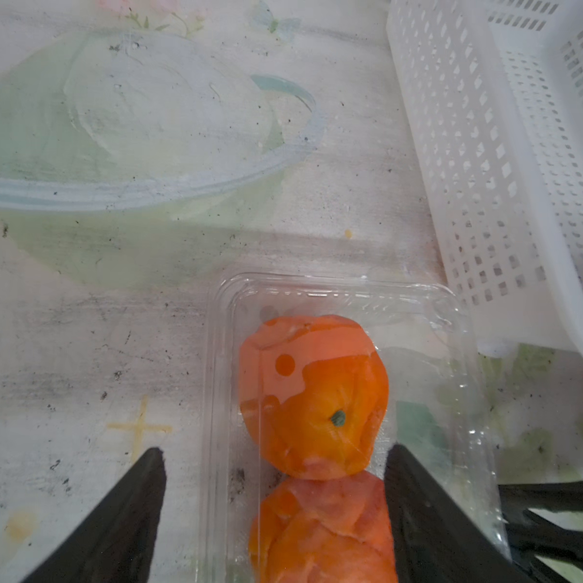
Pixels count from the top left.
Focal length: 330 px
If you push the container at (414, 322) toward the centre of the photo, on which side of it are you, left or right?
A. right
B. left
A
After a top-bottom mirror of this image, would the part of the container at (414, 322) sit in the right or left half?
A. right
B. left
A
